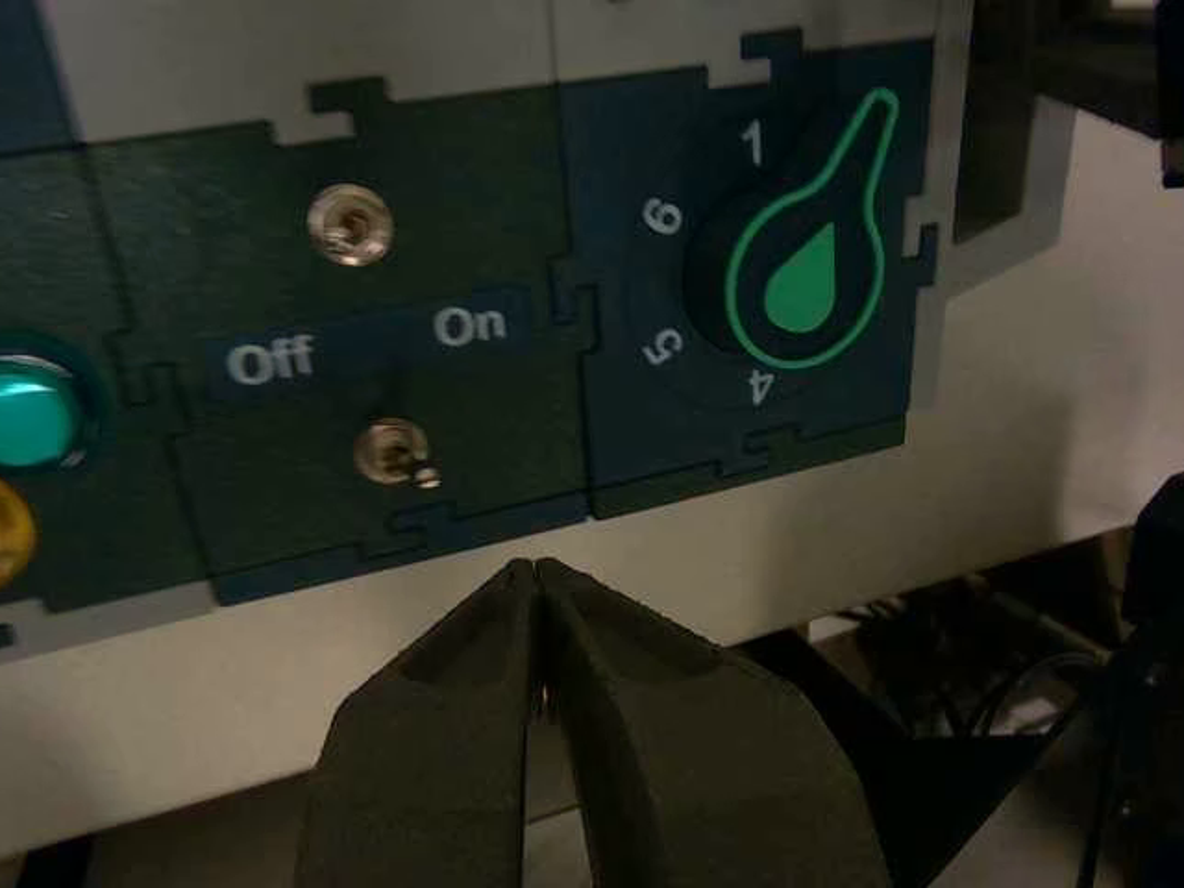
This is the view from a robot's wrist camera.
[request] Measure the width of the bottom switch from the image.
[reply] 1.9 cm
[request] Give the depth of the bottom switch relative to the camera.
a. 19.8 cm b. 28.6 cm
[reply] a.
